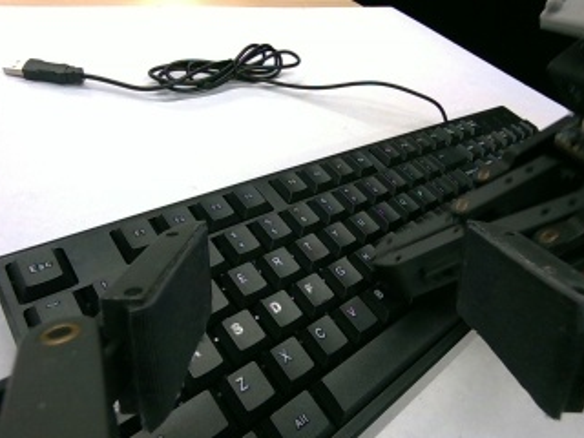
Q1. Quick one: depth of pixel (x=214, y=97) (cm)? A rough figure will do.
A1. approximately 31 centimeters

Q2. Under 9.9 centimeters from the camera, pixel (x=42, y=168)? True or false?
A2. false

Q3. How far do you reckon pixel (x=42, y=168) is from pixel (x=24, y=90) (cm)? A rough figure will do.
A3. approximately 8 centimeters

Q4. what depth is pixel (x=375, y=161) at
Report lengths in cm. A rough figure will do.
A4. approximately 26 centimeters

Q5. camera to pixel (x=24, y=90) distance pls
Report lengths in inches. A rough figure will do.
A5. approximately 10 inches

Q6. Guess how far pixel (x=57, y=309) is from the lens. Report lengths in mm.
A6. approximately 142 millimeters

